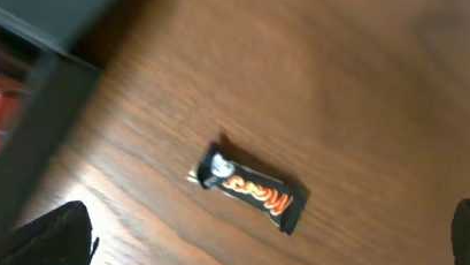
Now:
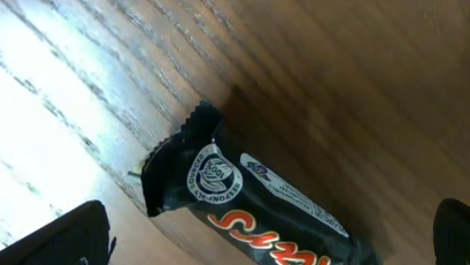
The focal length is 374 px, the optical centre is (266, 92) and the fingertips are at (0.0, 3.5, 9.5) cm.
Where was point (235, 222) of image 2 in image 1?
[234, 182]
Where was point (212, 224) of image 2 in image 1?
[224, 187]
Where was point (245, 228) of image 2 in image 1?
[238, 183]
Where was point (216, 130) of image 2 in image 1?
[217, 151]
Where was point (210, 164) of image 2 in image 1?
[219, 162]
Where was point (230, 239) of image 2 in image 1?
[233, 192]
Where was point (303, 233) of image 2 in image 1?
[262, 181]
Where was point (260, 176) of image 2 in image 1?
[240, 165]
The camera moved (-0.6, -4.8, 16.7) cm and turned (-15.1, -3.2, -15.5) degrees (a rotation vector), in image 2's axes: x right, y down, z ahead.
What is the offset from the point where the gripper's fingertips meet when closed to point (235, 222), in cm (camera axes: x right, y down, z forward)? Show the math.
In image 1: (234, 182)
Lens distortion: small
Without the rotation = (234, 182) rotated by (15.1, 3.2, 15.5) degrees = (246, 74)
Disparity in y = 74 - 222 = -148 px
Pixels from centre = 74 - 92 = -18 px
Depth = (focal length · move down - pixels from centre · move ahead) / disparity = (374 · (-4.8) - (-18) · 16.7) / (-148) = (-1795.2 - (-300.6)) / (-148) = -1494.6 / (-148) = 10.1 cm
Right of the camera = (x - centre x) · depth / focal length = (235 - 266) · 10.1 / 374 = -0.8 cm
Down from the camera = (y - centre y) · depth / focal length = (222 - 92) · 10.1 / 374 = 3.5 cm
Offset = (right, down, depth) - fingertips = (-0.8, 3.5, 10.1) - (0.0, 3.5, 9.5) = (-0.8, 0.0, 0.6) cm
Would the fingertips close on that exact spot? maybe
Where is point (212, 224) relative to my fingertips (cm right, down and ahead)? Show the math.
In image 1: (224, 187)
Lens distortion: small
Without the rotation = (224, 187) rotated by (15.1, 3.2, 15.5) degrees = (236, 76)
Disparity in y = 76 - 224 = -148 px
Pixels from centre = 76 - 92 = -16 px
Depth = (focal length · move down - pixels from centre · move ahead) / disparity = (374 · (-4.8) - (-16) · 16.7) / (-148) = (-1795.2 - (-267.2)) / (-148) = -1528 / (-148) = 10.3 cm
Right of the camera = (x - centre x) · depth / focal length = (212 - 266) · 10.3 / 374 = -1.5 cm
Down from the camera = (y - centre y) · depth / focal length = (224 - 92) · 10.3 / 374 = 3.6 cm
Offset = (right, down, depth) - fingertips = (-1.5, 3.6, 10.3) - (0.0, 3.5, 9.5) = (-1.5, 0.1, 0.8) cm
Would the fingertips close on that exact spot? maybe
